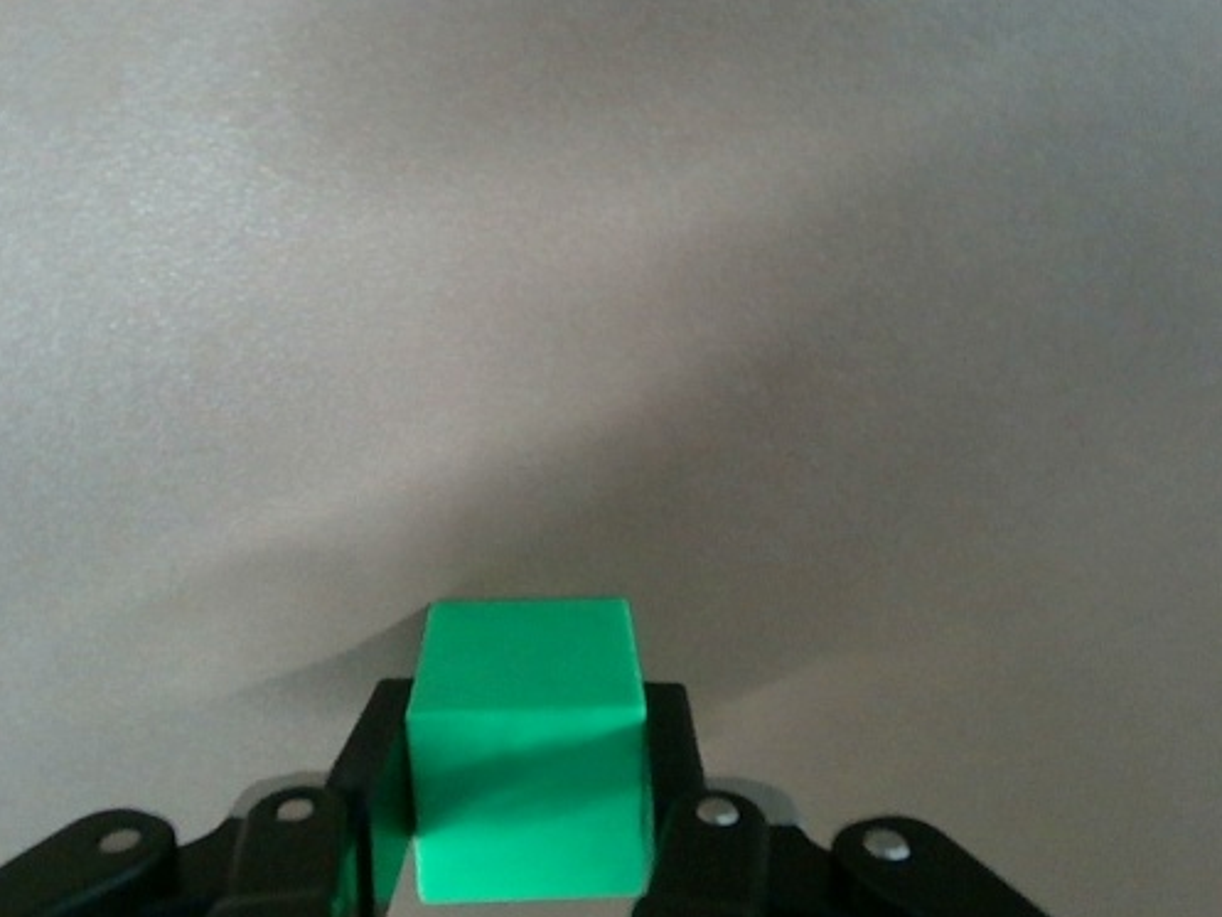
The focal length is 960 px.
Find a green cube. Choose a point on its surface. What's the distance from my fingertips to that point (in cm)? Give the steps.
Where the fingertips would meet: at (529, 776), depth ≈ 16.4 cm
Green cube: at (527, 751), depth ≈ 13.9 cm
Forward = object depth − fingertip depth = 13.9 − 16.4 = -2.5 cm
Right of the fingertips ≈ 0.1 cm
Down from the fingertips ≈ -1.3 cm
Distance = √(forward² + right² + down²) = √((-2.5)² + 0.1² + (-1.3)²) = 2.8 cm
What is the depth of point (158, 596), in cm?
16.7
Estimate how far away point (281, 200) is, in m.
0.149
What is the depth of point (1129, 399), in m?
0.164
